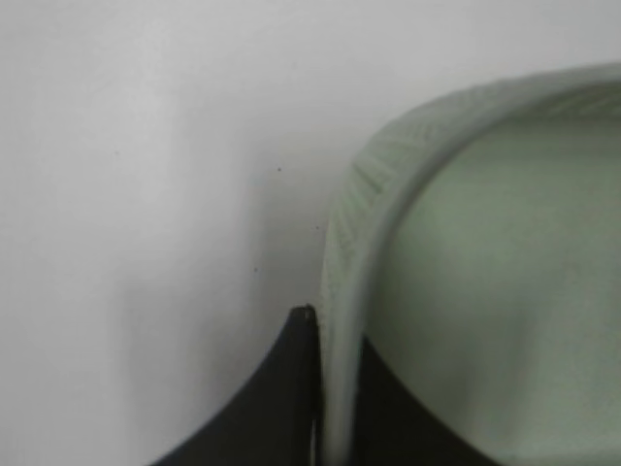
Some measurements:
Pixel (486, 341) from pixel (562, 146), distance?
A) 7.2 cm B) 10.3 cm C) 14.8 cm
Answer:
A
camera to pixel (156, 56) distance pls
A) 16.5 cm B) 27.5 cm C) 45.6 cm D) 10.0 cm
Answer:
A
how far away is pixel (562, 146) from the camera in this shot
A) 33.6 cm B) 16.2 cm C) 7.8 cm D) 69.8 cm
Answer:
B
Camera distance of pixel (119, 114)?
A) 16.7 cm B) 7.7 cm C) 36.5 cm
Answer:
A
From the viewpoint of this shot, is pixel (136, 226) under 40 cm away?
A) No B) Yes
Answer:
B
